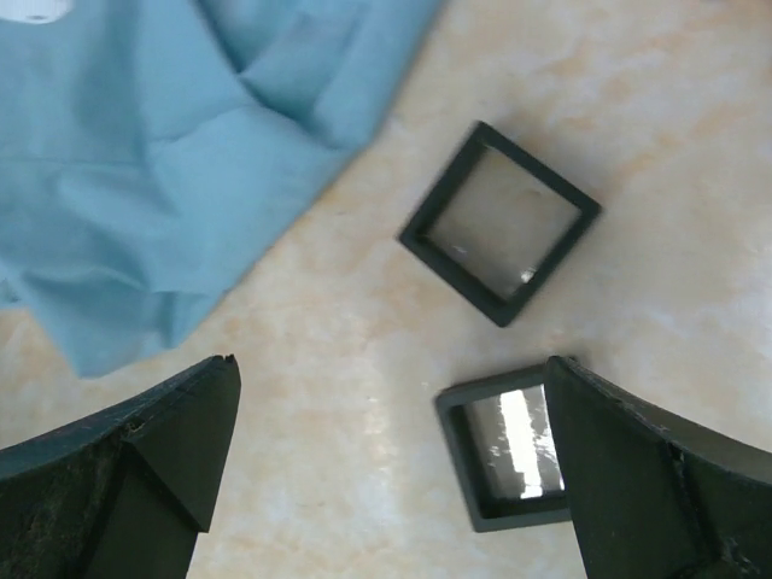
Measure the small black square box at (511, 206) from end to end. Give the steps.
True size ≈ 6.8 cm
Edge pixels: (454, 286), (542, 163)
Size in pixels = sqrt((542 - 454)^2 + (286 - 163)^2) = 151 px
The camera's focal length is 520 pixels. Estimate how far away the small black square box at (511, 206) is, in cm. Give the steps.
Distance = focal length * true size / size in pixels = 520 * 6.8 / 151 = 23.4 cm
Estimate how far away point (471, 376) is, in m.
0.27
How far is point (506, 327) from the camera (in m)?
0.24
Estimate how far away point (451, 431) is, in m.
0.26
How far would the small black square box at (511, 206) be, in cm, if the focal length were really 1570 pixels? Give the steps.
Distance = focal length * true size / size in pixels = 1570 * 6.8 / 151 = 70.7 cm
